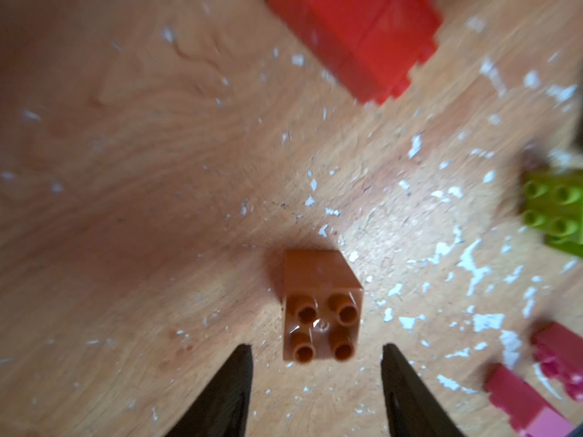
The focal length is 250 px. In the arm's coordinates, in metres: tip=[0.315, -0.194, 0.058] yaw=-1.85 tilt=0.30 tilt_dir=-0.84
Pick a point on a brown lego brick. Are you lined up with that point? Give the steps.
Brown lego brick: at (322, 302)
Spot straight below the gripper: (313, 348)
Offset right in the image ≈ 0.004 m
Offset up in the image ≈ 0.017 m
Image right, in the arm's axes = (cos(yaw), sin(yaw)) = (cos(-1.85), sin(-1.85)) = (-0.276, -0.961)
Image up, in the arm's axes = (-sin(yaw), cos(yaw)) = (0.961, -0.276)
Move = offset right × image right + offset up × image up = 0.004 × (-0.276, -0.961) + 0.017 × (0.961, -0.276) = (0.015, -0.009) m
Goal = tip + move = (0.315, -0.194) + (0.015, -0.009) = (0.330, -0.203) m
Length of the move = √(0.015² + (-0.009)²) = 0.017 m
Lined up (within 0.02 m)? 0.017 < 0.02, so yes
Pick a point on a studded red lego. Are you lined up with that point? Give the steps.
Studded red lego: at (575, 362)
Spot straight below the gripper: (313, 348)
Offset right in the image ≈ 0.164 m
Offset up in the image ≈ -0.047 m
Image right, in the arm's axes = (cos(yaw), sin(yaw)) = (cos(-1.85), sin(-1.85)) = (-0.276, -0.961)
Image up, in the arm's axes = (-sin(yaw), cos(yaw)) = (0.961, -0.276)
Move = offset right × image right + offset up × image up = 0.164 × (-0.276, -0.961) + (-0.047) × (0.961, -0.276) = (-0.090, -0.145) m
Goal = tip + move = (0.315, -0.194) + (-0.090, -0.145) = (0.225, -0.339) m
Length of the move = √((-0.090)² + (-0.145)²) = 0.171 m
Lined up (within 0.02 m)? 0.171 ≥ 0.02, so no
